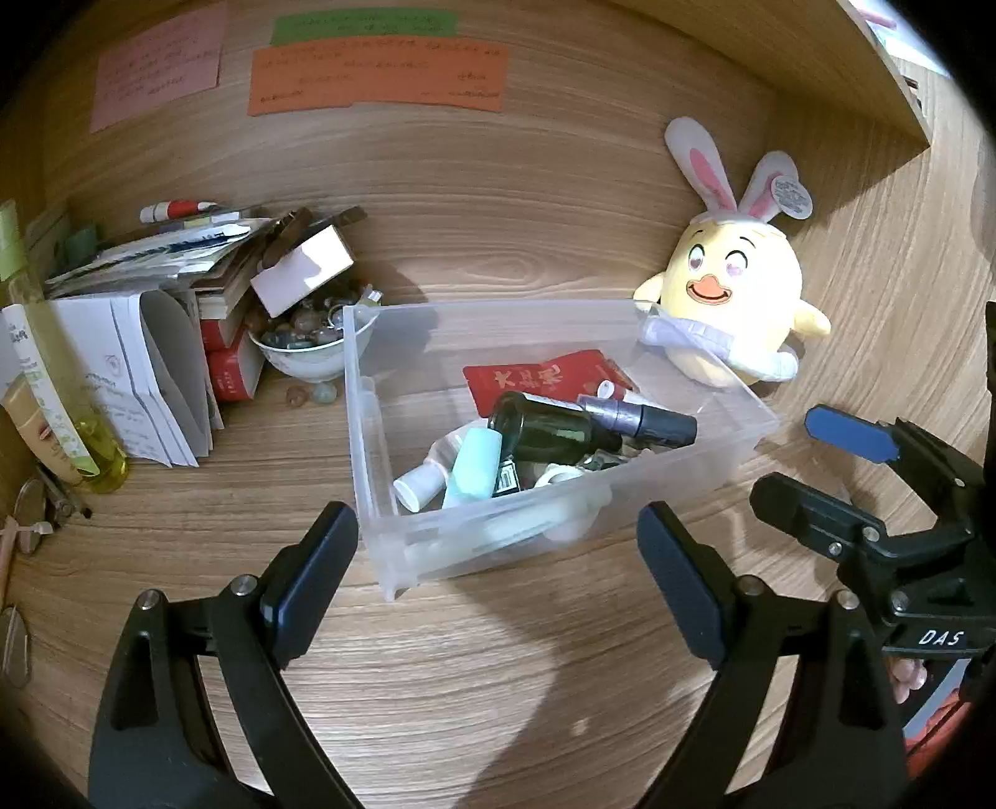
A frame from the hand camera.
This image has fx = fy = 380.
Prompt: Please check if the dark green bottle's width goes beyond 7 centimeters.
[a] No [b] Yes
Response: [a] No

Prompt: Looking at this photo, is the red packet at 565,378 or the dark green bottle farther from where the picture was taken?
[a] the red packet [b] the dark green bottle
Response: [a] the red packet

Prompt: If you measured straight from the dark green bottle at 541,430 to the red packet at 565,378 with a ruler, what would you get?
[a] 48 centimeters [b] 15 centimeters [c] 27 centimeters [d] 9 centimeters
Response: [d] 9 centimeters

